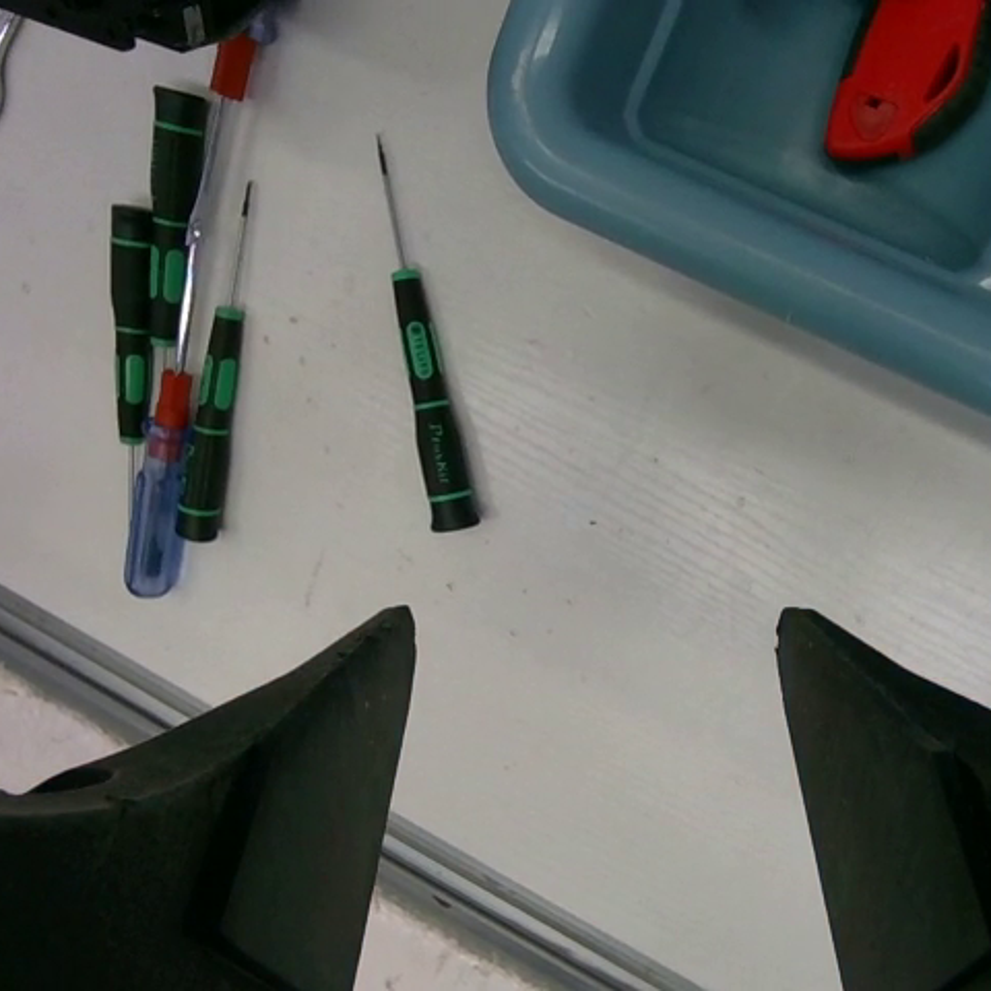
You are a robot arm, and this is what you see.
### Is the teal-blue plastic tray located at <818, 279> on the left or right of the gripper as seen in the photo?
Right

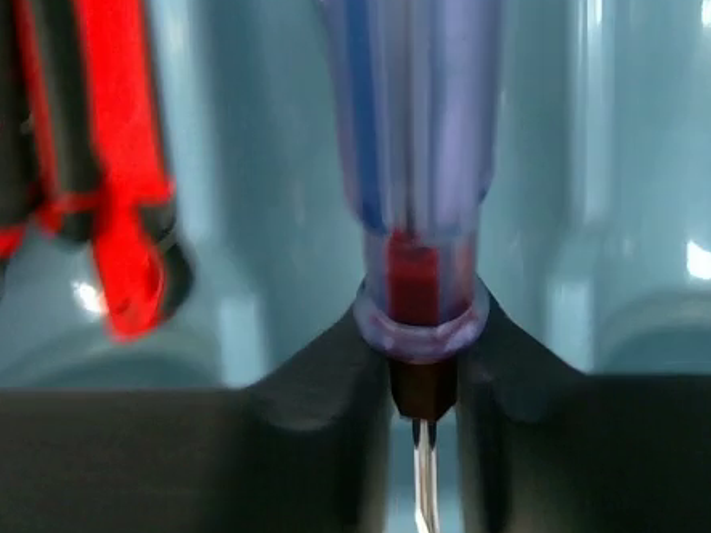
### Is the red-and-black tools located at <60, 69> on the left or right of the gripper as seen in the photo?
Left

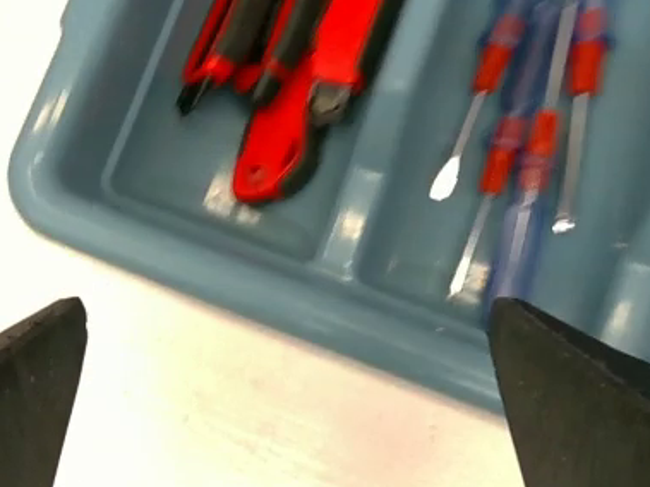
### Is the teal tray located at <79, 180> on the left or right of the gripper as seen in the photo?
Left

